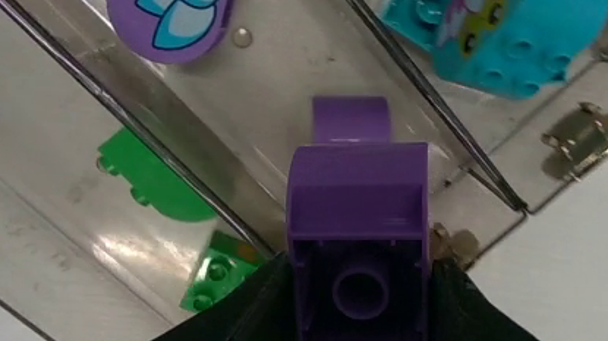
To open up the sideways distance to the cyan lego @ (501,28), should the arm shift right or left as seen by the wrist camera?
Left.

Swinging the camera right or left: which one points it more away from the cyan lego @ (501,28)?
Left.

